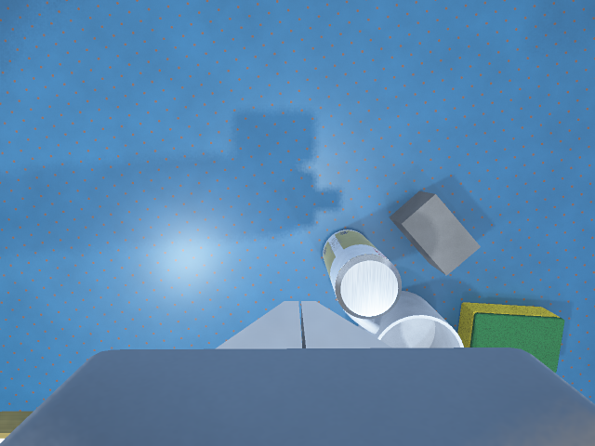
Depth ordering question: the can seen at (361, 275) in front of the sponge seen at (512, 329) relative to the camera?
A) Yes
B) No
A

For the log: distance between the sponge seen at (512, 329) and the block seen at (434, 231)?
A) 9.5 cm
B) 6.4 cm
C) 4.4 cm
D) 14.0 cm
D

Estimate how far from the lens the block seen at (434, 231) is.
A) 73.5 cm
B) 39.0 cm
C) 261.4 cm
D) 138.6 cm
B

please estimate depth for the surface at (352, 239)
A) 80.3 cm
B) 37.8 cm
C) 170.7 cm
B

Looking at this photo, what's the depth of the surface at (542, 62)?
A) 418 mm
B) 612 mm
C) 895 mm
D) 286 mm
A

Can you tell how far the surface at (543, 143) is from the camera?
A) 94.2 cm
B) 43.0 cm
B

